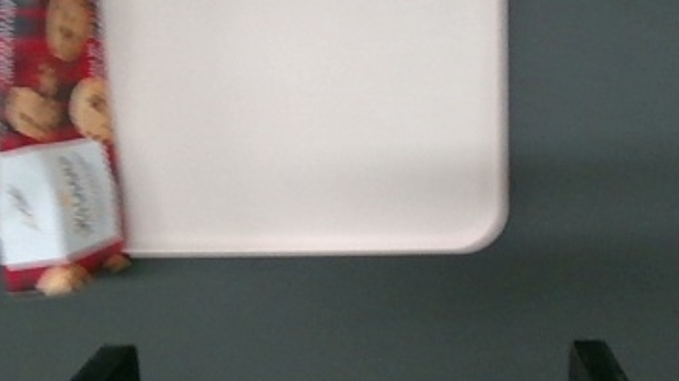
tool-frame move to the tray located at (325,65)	1 inch left, 1 inch up and 12 inches forward.
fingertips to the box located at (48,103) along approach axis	10 inches.
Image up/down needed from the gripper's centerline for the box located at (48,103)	Up.
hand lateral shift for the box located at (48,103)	7 inches left.
